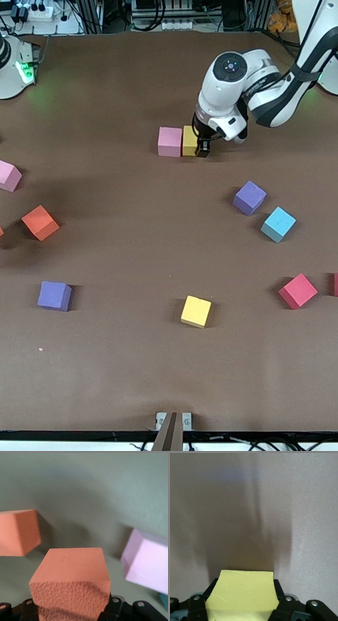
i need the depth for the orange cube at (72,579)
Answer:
9.9 centimeters.
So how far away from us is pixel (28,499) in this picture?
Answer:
22.3 centimeters.
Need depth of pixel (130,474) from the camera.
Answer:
19.0 centimeters.
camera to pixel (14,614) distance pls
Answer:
10.1 centimeters.
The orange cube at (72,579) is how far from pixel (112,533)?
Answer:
13.7 centimeters.
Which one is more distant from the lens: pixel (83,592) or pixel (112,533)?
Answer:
Pixel (112,533).
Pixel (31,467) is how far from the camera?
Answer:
20.7 centimeters.
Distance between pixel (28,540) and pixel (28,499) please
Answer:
7.1 centimeters.
